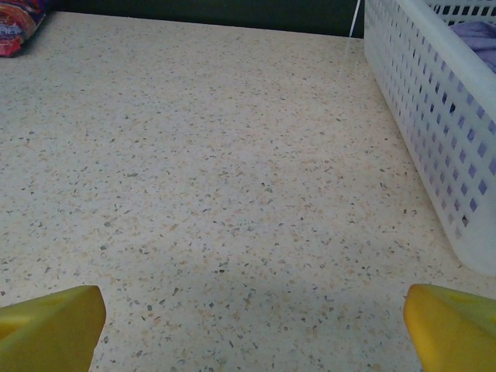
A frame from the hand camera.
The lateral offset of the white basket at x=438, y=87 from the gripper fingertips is 11.0 cm right.
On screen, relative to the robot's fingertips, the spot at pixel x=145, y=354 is lower.
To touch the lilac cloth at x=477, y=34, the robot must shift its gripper 22.8 cm right, 7.8 cm up and 27.4 cm forward.
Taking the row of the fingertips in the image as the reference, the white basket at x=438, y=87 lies above it.
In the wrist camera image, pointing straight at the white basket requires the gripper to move up.
